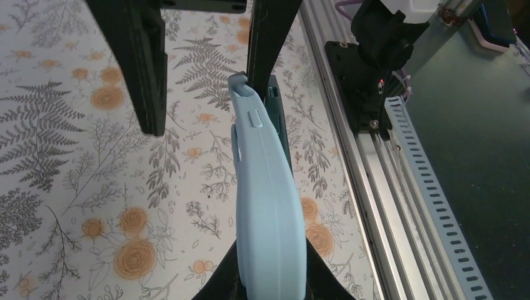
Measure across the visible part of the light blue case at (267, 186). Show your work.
Physical span ≈ 1.5 cm
Edge pixels: (238, 188), (295, 185)
Span in pixels = √((295 − 238)² + (188 − 185)²) = 57 px
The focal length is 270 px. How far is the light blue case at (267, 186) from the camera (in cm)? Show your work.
Distance from the camera = focal length × physical span ÷ span in pixels = 270 × 1.5 ÷ 57 = 7.1 cm
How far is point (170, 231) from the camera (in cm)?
29.6
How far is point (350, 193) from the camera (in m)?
0.374
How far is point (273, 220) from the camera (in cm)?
6.6
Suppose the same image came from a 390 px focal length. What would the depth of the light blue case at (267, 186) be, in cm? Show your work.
Distance from the camera = focal length × physical span ÷ span in pixels = 390 × 1.5 ÷ 57 = 10.3 cm
